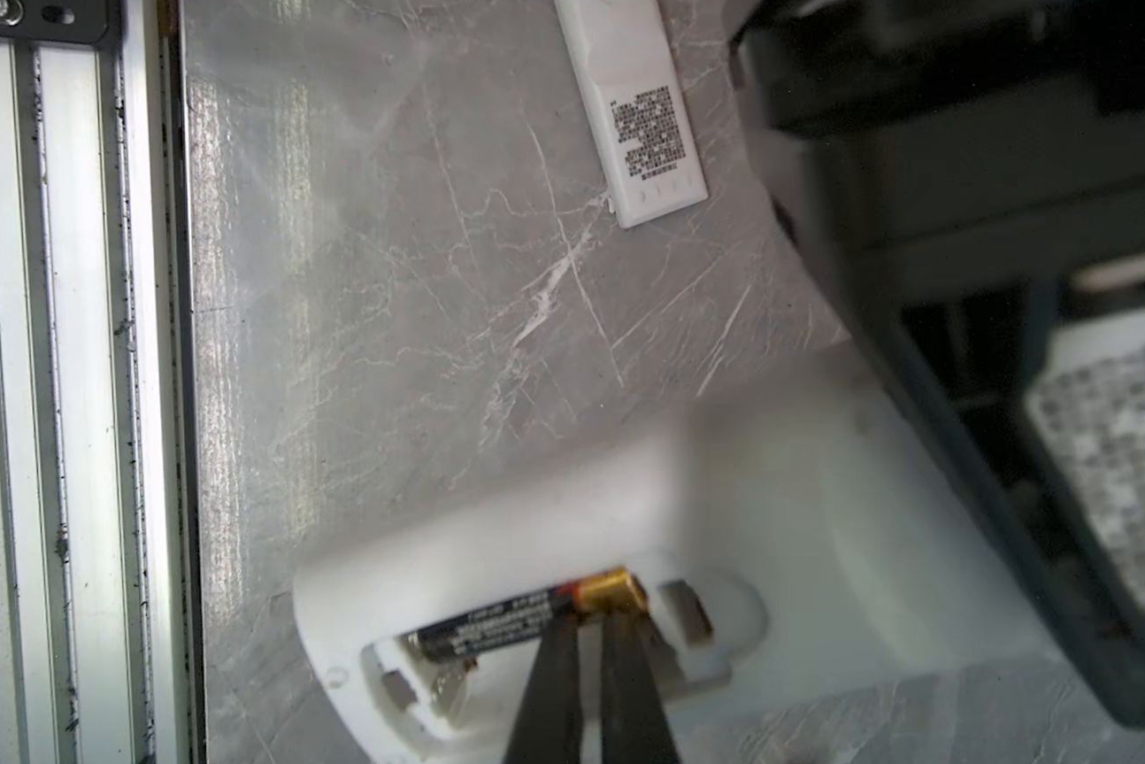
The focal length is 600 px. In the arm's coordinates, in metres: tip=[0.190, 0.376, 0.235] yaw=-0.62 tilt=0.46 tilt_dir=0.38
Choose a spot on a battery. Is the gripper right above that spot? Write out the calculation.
Battery: at (517, 619)
Spot straight below the gripper: (482, 375)
Gap right in the picture: about -0.012 m (measured in the arm's xy plane; from this camera angle, the point appears right of the landing spot)
Gap up in the picture: about 0.005 m (measured in the arm's xy plane; from this camera angle, the point appears below the landing spot)
Picture right, in the arm's axes = (cos(yaw), sin(yaw)) = (cos(-0.62), sin(-0.62)) = (0.814, -0.581)
Picture up, in the arm's axes = (-sin(yaw), cos(yaw)) = (0.581, 0.814)
Move = gap right * picture right + gap up * picture up = -0.012 * (0.814, -0.581) + 0.005 * (0.581, 0.814) = (-0.007, 0.011) m
Target = tip + move = (0.190, 0.376) + (-0.007, 0.011) = (0.183, 0.387) m
Distance to move = sqrt((-0.007)^2 + 0.011^2) = 0.013 m
Lined up (within 0.02 m)? 0.013 < 0.02, so yes
